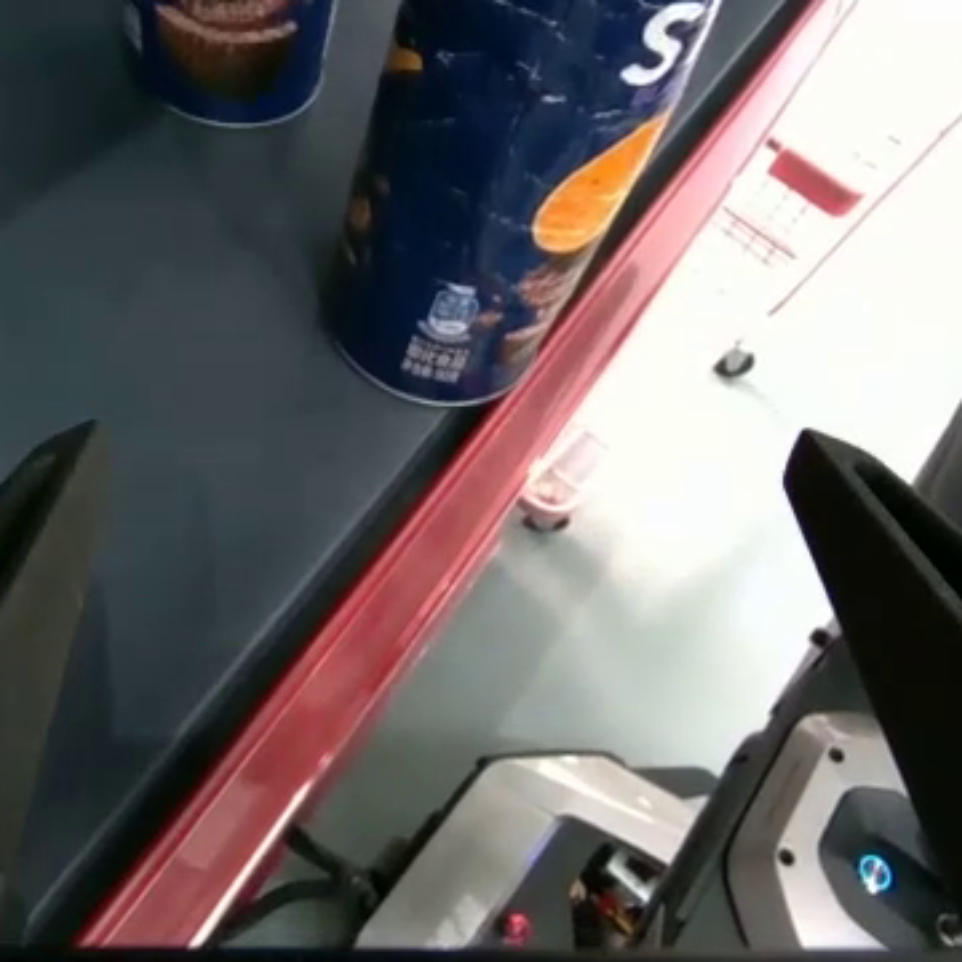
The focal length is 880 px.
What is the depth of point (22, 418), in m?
0.227
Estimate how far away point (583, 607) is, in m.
1.324
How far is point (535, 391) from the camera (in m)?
0.272
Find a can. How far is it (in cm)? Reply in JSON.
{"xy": [530, 84], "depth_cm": 16.5}
